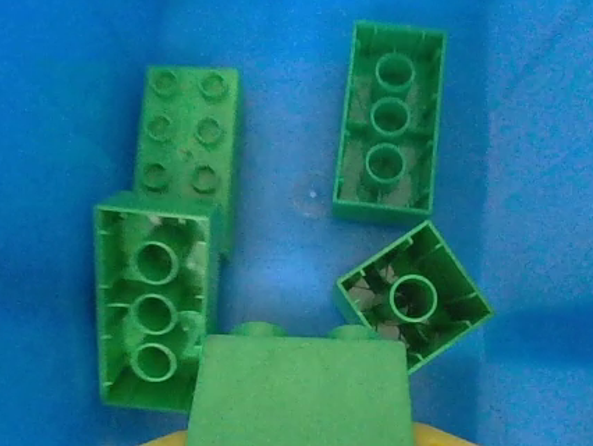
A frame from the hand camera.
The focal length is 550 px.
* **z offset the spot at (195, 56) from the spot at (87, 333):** 2 in
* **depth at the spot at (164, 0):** 8 in
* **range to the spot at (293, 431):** 3 in
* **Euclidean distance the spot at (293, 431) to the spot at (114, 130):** 5 in
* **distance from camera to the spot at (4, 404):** 4 in
